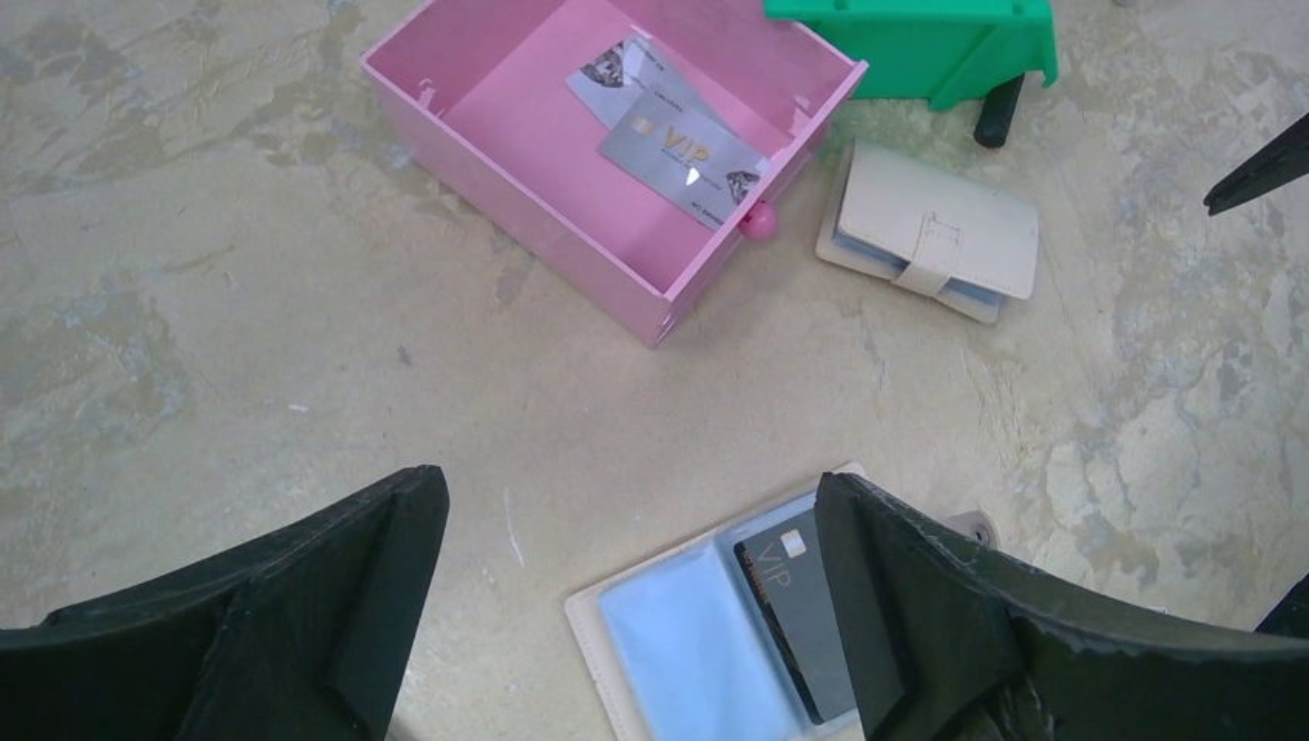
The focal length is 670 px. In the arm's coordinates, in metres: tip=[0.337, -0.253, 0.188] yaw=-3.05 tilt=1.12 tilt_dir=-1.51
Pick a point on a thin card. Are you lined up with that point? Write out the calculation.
Thin card: pixel (684, 155)
Going straight down, the gripper lands at: (616, 527)
Error right in the picture ≈ 0.031 m
Error up in the picture ≈ 0.195 m
Picture right, in the arm's axes = (cos(yaw), sin(yaw)) = (cos(-3.05), sin(-3.05)) = (-0.996, -0.091)
Picture up, in the arm's axes = (-sin(yaw), cos(yaw)) = (0.091, -0.996)
Move = error right × picture right + error up × picture up = 0.031 × (-0.996, -0.091) + 0.195 × (0.091, -0.996) = (-0.013, -0.197) m
New position = tip + move = (0.337, -0.253) + (-0.013, -0.197) = (0.324, -0.450) m
Distance to move = √((-0.013)² + (-0.197)²) = 0.197 m
Lined up (within 0.02 m)? 0.197 ≥ 0.02, so no
